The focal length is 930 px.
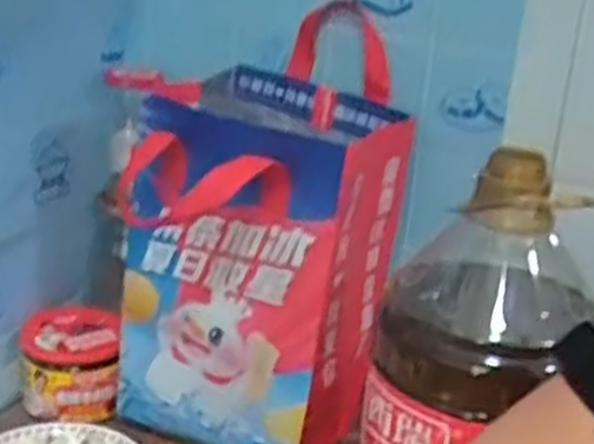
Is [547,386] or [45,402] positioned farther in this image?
[45,402]

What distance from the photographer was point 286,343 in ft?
2.301

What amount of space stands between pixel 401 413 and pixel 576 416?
0.713ft

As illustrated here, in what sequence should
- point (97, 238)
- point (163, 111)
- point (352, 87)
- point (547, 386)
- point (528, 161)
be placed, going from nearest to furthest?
point (547, 386), point (528, 161), point (163, 111), point (352, 87), point (97, 238)

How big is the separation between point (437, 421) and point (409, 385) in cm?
4.9

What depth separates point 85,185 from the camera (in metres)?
0.822

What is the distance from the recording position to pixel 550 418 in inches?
13.92

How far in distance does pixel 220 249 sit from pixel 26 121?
201 millimetres

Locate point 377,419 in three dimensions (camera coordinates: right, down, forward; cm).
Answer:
(5.0, 12.3, 58.0)

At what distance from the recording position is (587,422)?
0.344 metres

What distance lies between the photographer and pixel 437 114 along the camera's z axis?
2.470 feet

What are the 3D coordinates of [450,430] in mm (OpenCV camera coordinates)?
(89, 121, 537)

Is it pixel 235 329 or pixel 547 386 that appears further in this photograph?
pixel 235 329

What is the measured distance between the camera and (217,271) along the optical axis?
70.8 centimetres

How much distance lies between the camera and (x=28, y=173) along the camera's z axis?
0.785 meters

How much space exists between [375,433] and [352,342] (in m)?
0.173

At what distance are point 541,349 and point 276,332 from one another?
23.6 cm

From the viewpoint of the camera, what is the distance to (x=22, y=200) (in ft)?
2.577

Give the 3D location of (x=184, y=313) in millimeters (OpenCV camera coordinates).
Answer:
(-88, 72, 733)

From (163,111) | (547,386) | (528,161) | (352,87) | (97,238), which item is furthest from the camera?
(97,238)

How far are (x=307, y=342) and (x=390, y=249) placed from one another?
0.409 ft

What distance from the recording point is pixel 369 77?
2.464ft

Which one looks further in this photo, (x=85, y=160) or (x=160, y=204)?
(x=85, y=160)
